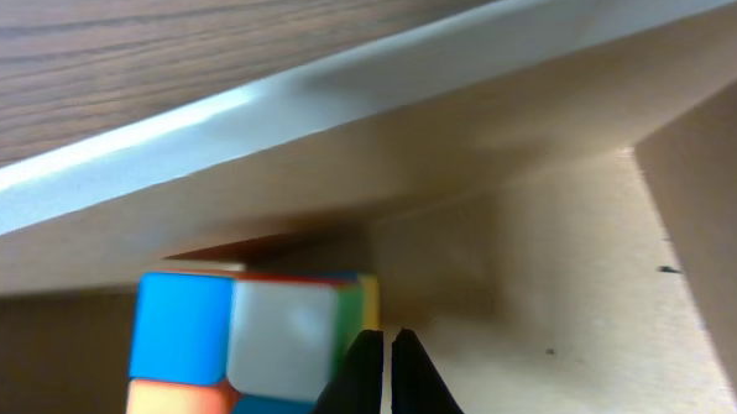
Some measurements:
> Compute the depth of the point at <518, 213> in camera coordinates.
About 13.4 cm.
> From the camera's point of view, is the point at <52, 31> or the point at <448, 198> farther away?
The point at <52, 31>.
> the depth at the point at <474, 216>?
About 13.6 cm.
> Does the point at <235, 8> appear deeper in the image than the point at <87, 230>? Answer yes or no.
Yes.
